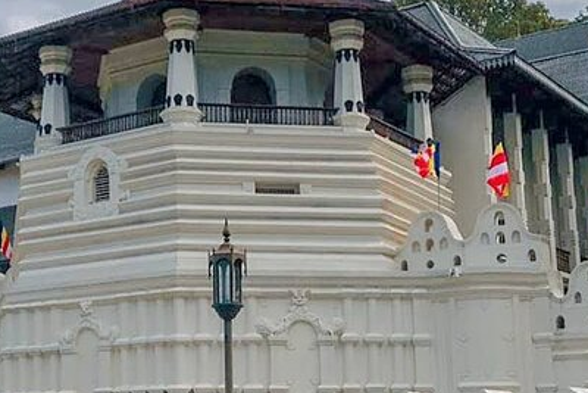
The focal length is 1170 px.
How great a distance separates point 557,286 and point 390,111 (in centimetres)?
856

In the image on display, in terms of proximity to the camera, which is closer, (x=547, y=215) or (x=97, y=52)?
(x=97, y=52)

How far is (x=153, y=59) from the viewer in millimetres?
24913

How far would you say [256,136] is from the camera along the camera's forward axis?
2278 cm

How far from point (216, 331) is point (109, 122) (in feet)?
18.0

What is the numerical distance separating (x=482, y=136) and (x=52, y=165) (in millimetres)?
10547

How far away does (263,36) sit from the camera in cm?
2454

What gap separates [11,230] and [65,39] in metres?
13.2

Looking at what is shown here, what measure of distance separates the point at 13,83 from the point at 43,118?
3.22 m

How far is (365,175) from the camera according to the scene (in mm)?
22906

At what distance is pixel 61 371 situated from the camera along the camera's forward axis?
71.5ft

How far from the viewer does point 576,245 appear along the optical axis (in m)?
32.7

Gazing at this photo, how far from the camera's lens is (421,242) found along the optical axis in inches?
854

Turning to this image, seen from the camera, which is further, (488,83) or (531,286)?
(488,83)

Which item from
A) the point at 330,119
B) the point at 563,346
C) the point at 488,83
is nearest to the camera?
the point at 563,346

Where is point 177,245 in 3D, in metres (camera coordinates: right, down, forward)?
(-2.16, 0.89, 21.56)

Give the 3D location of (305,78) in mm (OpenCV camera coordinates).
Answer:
(225, -2469, 24881)

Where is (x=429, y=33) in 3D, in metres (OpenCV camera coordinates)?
(2.78, -3.34, 24.51)

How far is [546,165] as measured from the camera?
31.8 m

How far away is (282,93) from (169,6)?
336cm

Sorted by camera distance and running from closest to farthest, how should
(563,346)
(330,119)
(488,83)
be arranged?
(563,346) → (330,119) → (488,83)

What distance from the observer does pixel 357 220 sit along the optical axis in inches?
887
